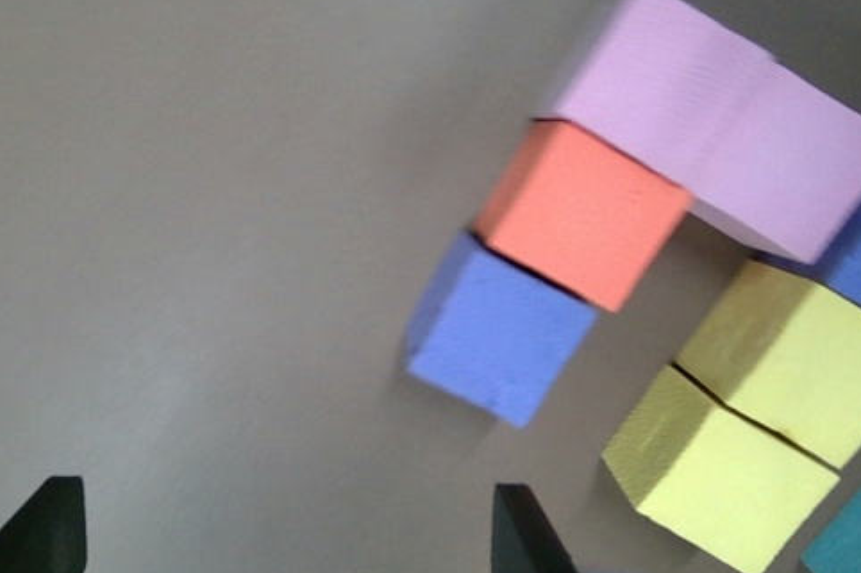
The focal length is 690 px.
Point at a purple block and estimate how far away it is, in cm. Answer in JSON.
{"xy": [493, 331], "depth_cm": 29.6}
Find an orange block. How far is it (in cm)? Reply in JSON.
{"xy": [576, 213], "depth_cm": 28.8}
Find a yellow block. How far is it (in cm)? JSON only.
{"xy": [711, 477], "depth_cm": 30.3}
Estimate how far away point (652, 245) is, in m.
0.289
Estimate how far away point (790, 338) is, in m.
0.291
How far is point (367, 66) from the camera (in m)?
0.341
